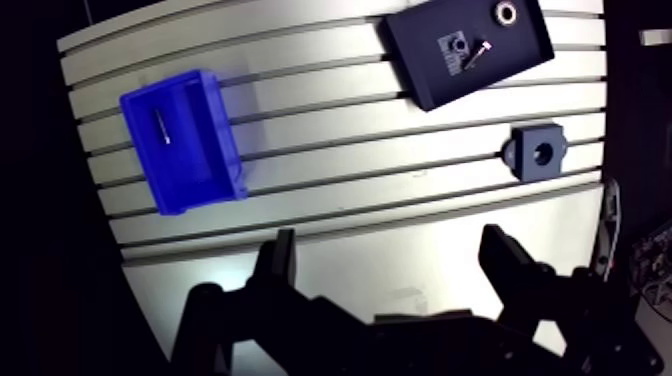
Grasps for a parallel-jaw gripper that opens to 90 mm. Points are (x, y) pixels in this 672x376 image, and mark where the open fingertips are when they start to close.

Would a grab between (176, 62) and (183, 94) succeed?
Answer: Yes

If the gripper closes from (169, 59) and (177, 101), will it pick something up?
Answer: Yes

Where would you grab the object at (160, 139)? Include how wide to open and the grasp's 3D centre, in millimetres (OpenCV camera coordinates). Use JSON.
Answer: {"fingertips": [[215, 150], [239, 141]], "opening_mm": 31, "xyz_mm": [-108, -53, 432]}

